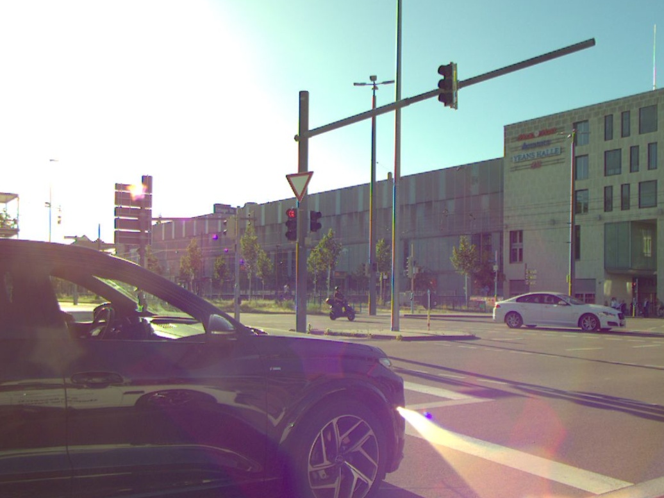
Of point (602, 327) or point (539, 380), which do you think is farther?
point (602, 327)

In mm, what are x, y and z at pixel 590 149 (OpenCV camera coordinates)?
(26600, -9848, 69159)

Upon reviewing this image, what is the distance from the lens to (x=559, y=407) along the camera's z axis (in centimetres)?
785

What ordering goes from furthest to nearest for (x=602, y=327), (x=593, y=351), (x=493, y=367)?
(x=602, y=327) > (x=593, y=351) > (x=493, y=367)

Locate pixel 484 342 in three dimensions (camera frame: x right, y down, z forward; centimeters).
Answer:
(369, 223, 1584)

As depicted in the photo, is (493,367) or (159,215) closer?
(493,367)

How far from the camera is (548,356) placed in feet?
43.7

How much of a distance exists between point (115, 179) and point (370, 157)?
1677cm

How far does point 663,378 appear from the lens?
10696 millimetres

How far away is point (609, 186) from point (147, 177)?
2017 inches

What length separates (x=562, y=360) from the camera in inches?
499

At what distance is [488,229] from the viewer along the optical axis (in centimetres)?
7780

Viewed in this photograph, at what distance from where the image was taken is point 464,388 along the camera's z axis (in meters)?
8.99

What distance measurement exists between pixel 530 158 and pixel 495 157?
496 centimetres

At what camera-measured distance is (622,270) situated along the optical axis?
7085 centimetres

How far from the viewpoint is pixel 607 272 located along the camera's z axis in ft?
225

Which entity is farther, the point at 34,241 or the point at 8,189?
the point at 8,189

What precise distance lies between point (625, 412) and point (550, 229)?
6729cm

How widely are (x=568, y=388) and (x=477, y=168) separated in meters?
72.7

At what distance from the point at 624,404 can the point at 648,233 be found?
6738 centimetres

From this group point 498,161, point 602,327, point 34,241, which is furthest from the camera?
point 498,161

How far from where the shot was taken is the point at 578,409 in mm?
7732

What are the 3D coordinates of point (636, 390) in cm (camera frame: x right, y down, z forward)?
(424, 193, 926)
